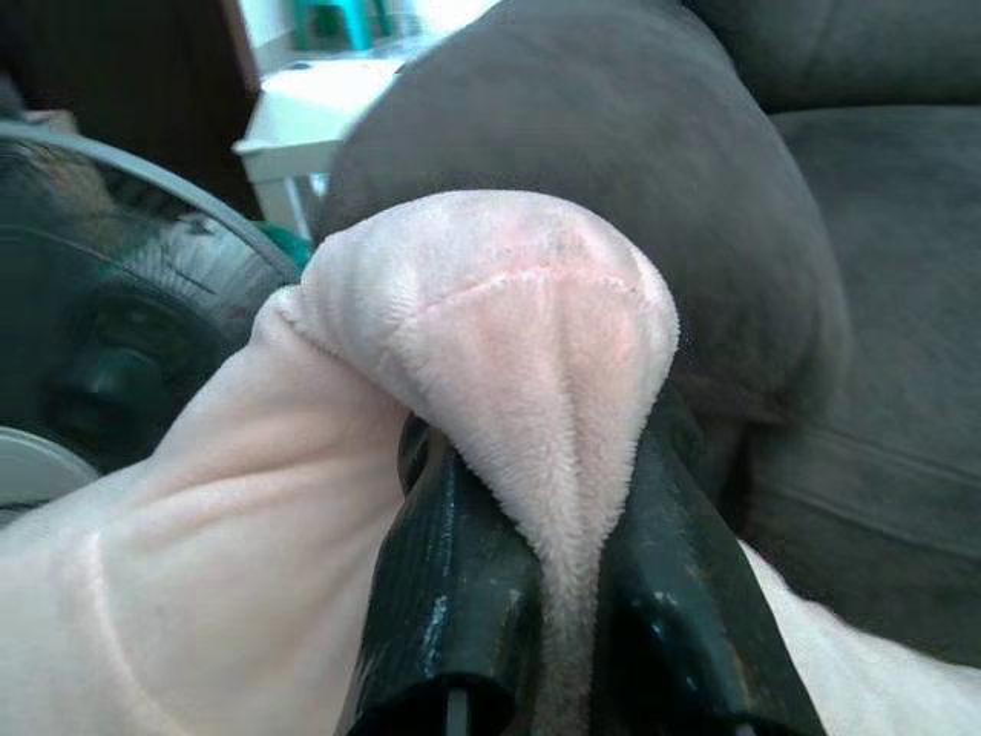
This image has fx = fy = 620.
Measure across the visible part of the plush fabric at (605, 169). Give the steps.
Physical size: about 25.0 cm
Endpoints: (402, 73), (839, 281)
Size in pixels = sqrt((839 - 402)^2 + (281 - 73)^2) = 484 px
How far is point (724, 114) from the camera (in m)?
0.320
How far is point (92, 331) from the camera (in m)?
0.362
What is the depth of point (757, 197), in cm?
27.2
